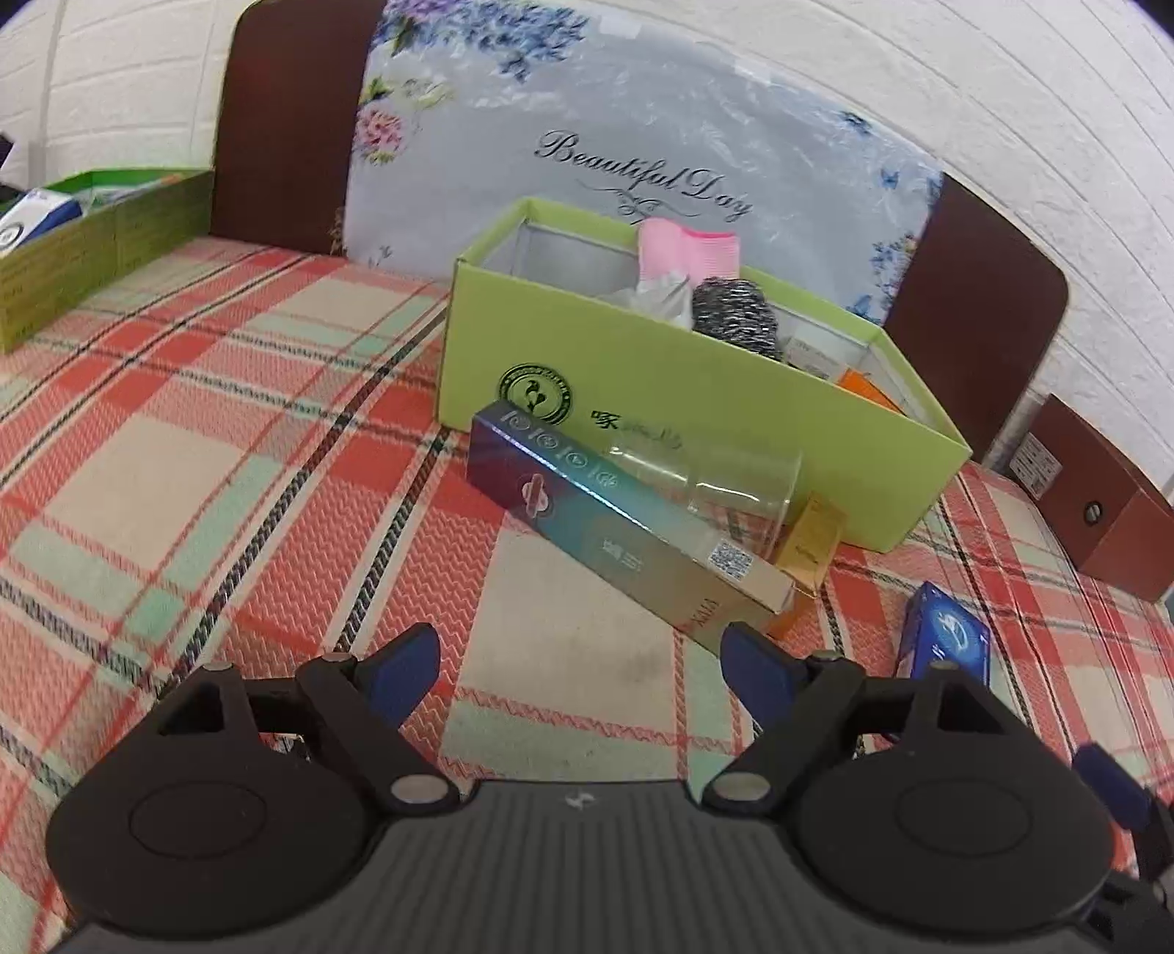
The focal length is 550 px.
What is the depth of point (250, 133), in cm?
34.9
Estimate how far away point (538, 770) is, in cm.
15.5
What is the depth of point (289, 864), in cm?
4.2
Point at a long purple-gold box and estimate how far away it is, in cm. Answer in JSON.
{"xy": [646, 544], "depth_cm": 20.3}
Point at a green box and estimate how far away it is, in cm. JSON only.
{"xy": [527, 323], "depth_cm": 22.6}
